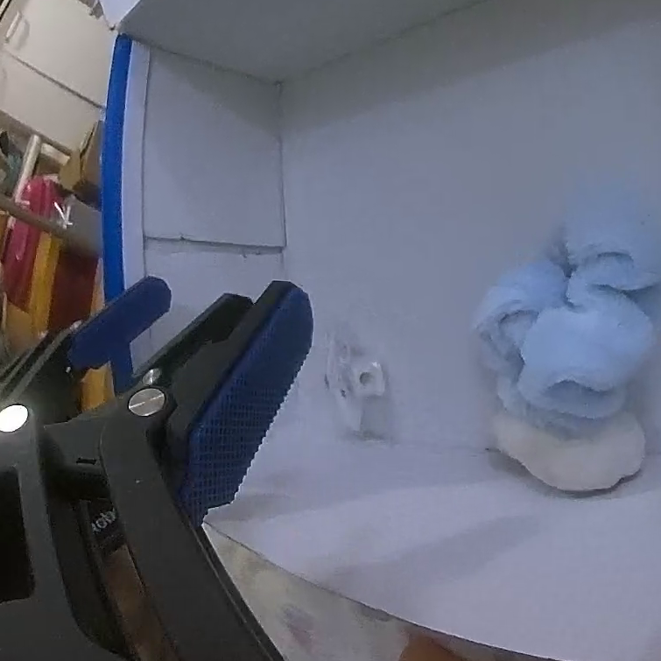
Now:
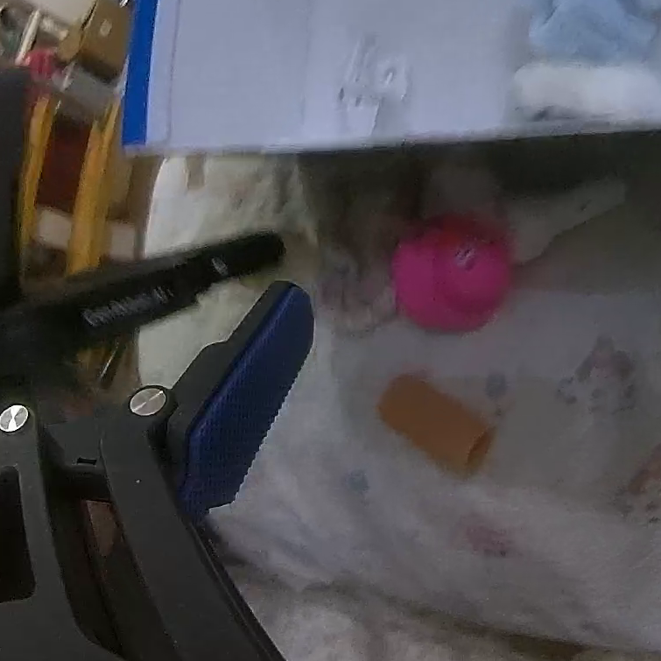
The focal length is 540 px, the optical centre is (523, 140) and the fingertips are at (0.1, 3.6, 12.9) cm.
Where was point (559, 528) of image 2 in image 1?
out of view
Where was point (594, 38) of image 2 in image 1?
[563, 421]
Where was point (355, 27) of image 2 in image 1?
[331, 313]
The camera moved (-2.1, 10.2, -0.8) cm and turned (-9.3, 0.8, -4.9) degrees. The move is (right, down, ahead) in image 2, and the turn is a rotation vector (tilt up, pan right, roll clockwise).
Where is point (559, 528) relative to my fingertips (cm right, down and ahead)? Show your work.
Match in image 1: out of view, so can't triangulate
Estimated depth ≈ 16.7 cm
Right of the camera ≈ 1.4 cm
Down from the camera ≈ 14.8 cm
From the fingertips = (right, down, depth) - fingertips = (1.4, 14.8, 16.7) - (0.1, 3.6, 12.9) = (1.3, 11.2, 3.8) cm
Is that point where the fingertips would close? no
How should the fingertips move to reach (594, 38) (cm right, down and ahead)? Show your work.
Match in image 1: (563, 421)
Lens distortion: too large to triangulate
Estimated depth ≈ 18.5 cm
Right of the camera = (x - centre x) · depth / focal length = (594 - 523) · 18.5 / 540 = 2.4 cm
Down from the camera = (y - centre y) · depth / focal length = (38 - 140) · 18.5 / 540 = -3.5 cm
From the fingertips = (right, down, depth) - fingertips = (2.4, -3.5, 18.5) - (0.1, 3.6, 12.9) = (2.3, -7.1, 5.6) cm
Is that point where the fingertips would close? no
